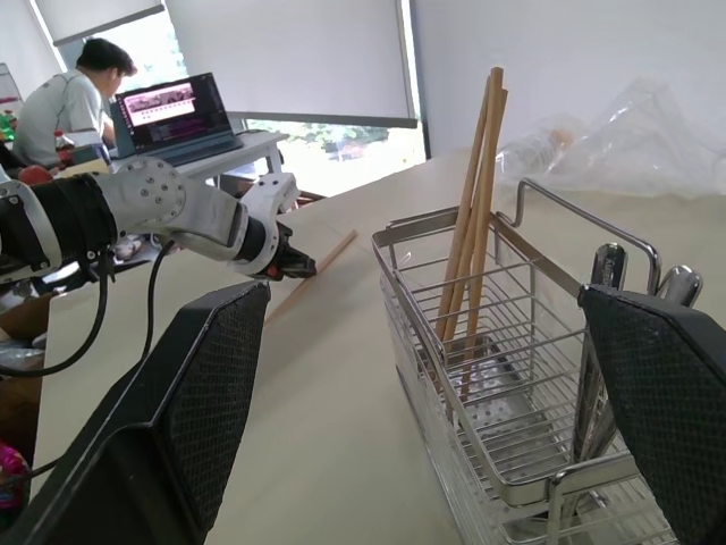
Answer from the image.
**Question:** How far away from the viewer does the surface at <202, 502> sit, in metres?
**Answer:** 0.066m

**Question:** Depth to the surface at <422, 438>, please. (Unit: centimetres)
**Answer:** 32.5cm

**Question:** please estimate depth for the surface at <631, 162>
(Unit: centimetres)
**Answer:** 58.0cm

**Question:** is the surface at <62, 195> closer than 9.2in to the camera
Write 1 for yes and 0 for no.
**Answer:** 0

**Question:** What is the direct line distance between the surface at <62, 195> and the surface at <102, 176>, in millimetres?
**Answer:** 36mm

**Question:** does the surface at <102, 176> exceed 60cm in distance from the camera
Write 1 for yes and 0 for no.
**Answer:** 0

